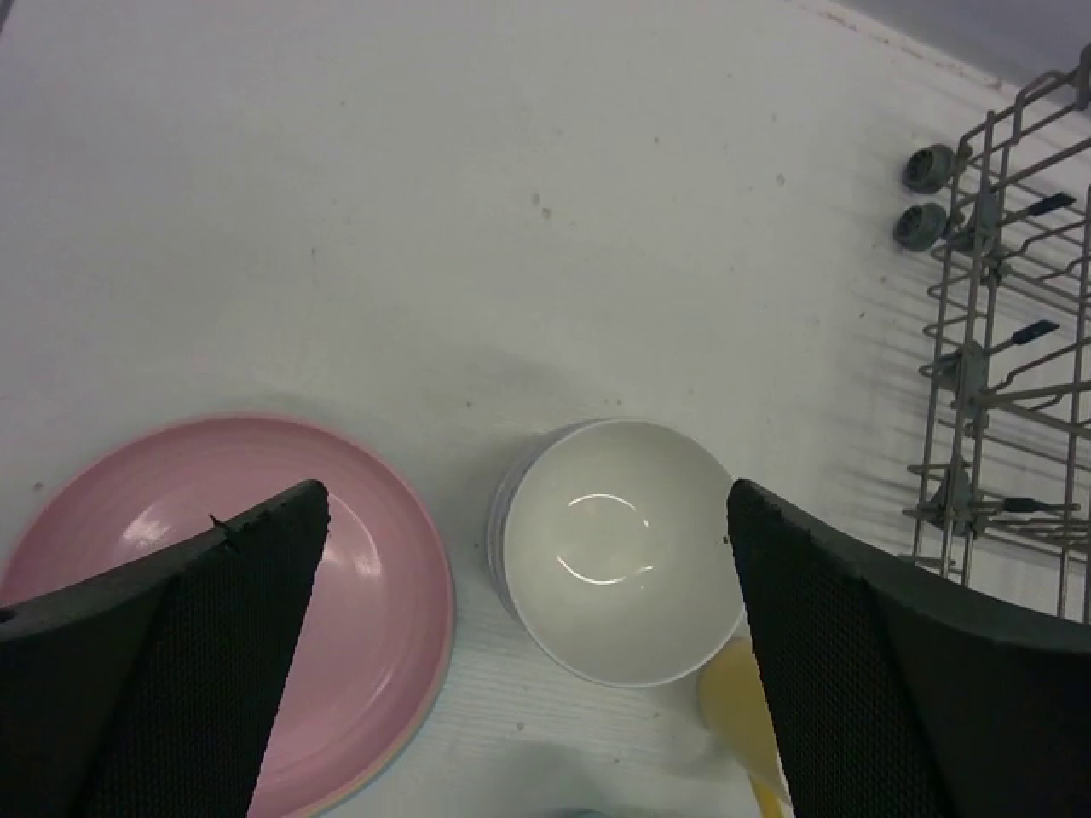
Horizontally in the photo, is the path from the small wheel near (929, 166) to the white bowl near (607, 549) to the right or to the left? left
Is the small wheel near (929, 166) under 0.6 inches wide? No.
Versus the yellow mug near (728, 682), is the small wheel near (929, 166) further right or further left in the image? right
